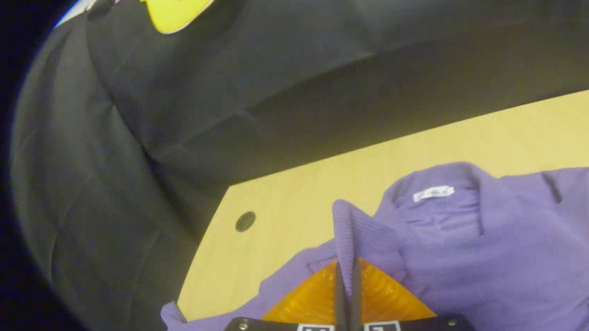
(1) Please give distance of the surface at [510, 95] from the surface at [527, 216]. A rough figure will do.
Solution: About 31 cm.
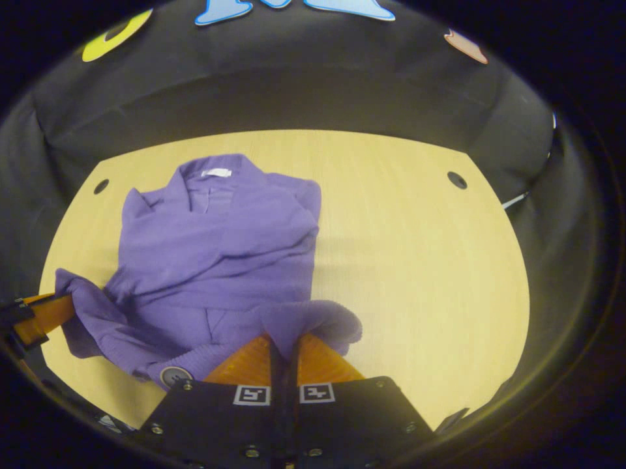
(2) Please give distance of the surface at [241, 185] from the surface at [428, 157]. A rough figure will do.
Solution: About 43 cm.
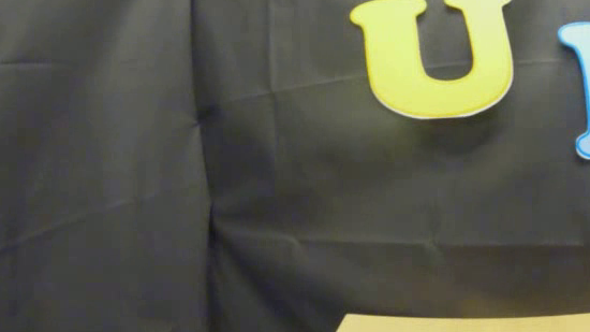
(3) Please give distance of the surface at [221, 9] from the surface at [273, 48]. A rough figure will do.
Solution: About 28 cm.
